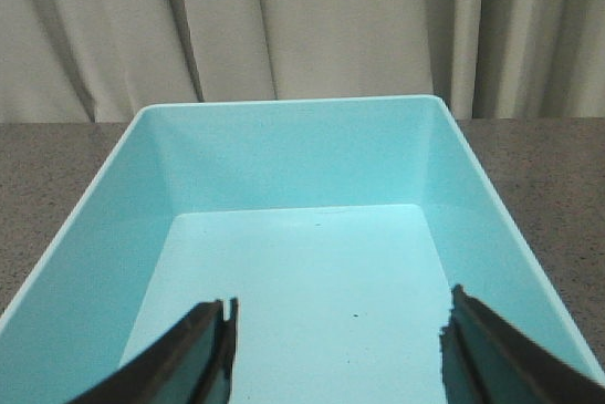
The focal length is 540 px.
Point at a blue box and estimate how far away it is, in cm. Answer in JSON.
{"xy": [337, 214], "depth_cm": 47.6}
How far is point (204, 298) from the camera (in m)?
0.389
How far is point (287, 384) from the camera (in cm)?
32.2
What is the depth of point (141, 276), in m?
0.387
